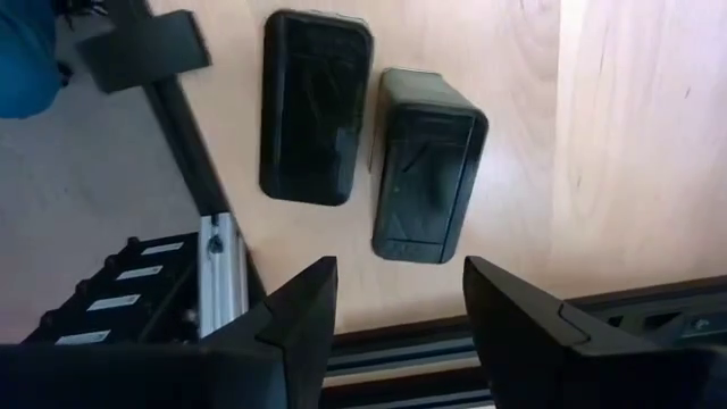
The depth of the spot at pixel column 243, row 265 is 22.7 centimetres.
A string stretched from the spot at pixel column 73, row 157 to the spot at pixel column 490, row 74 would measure 128.8 centimetres.
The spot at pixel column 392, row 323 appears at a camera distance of 25.9 centimetres.
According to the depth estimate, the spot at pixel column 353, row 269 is 23.8 centimetres from the camera.
